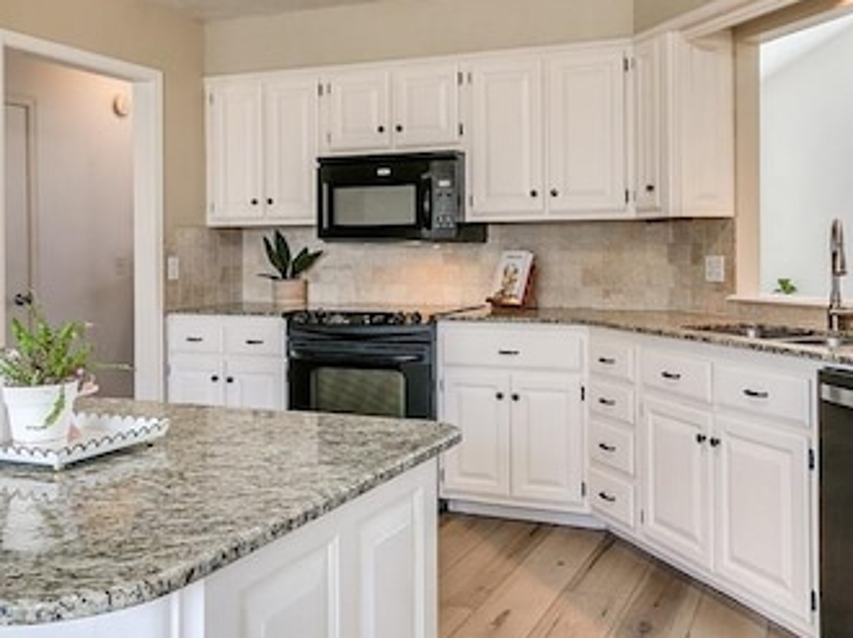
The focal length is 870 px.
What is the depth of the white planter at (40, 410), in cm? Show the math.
Opposite edges: (2, 397), (77, 397)
Real size: about 11.1 cm
Apparent size = 77 - 2 = 75 px
Depth = focal length * real size / apparent size = 870 * 11.1 / 75 = 128.8 cm
